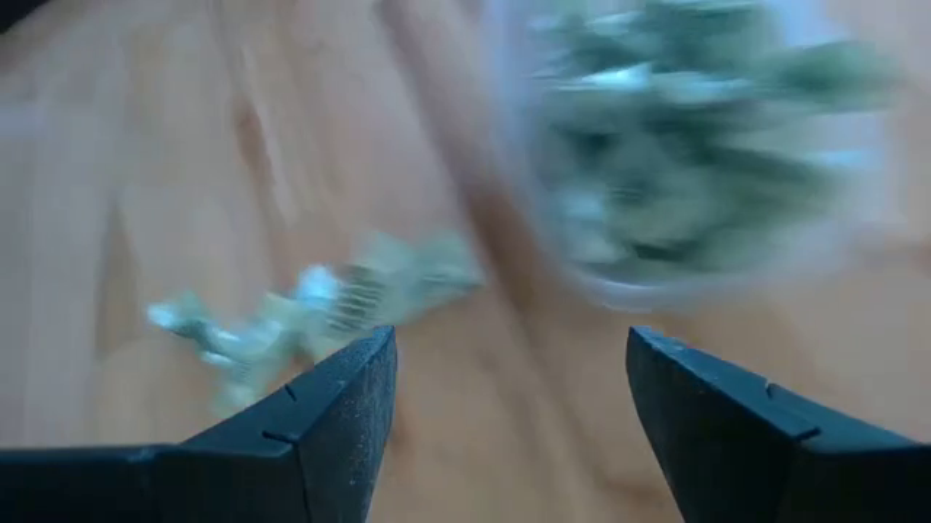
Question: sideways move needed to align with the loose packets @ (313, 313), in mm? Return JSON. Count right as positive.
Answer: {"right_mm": -78}

